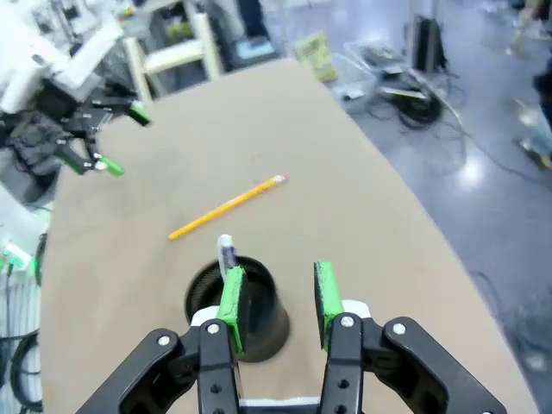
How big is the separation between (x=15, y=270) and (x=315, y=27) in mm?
3151

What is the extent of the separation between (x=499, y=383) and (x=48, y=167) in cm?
273.6

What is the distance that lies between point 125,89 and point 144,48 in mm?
1703

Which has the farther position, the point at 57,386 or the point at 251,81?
the point at 251,81

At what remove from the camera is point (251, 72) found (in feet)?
2.195

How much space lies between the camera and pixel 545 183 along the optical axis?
1.382 metres

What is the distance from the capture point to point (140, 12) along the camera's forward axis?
1.854 metres

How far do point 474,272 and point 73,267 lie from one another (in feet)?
4.695

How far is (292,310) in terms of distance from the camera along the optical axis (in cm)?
33.7

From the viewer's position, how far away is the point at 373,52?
2.079 m

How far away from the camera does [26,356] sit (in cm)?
46.0

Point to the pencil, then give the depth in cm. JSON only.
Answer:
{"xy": [226, 208], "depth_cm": 43.3}

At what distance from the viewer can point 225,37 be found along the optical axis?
221.8 centimetres

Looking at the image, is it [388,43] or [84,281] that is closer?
[84,281]

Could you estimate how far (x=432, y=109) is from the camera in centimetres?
174.8

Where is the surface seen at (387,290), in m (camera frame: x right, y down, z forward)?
(0.125, 0.086, 0.332)

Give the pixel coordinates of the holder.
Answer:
[260, 305]

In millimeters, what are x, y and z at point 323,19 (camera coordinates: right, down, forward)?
(493, -2075, 2874)

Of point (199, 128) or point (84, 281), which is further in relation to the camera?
point (199, 128)
